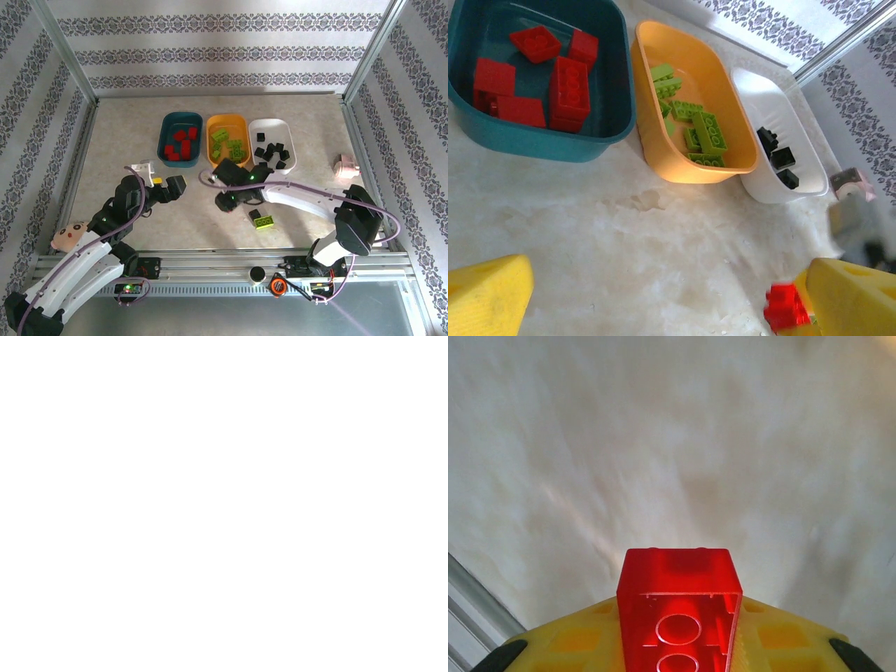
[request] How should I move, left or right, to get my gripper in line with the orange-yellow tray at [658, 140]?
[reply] Left
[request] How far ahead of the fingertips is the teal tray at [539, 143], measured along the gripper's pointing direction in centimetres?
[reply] ~15.5cm
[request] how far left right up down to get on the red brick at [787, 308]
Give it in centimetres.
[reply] 9.2cm to the right and 11.6cm down
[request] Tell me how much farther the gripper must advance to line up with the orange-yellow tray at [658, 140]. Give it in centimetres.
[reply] ~22.6cm
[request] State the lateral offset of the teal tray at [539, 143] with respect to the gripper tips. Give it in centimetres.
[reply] 11.4cm to the left
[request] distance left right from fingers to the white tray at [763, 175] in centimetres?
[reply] 13.4cm to the right
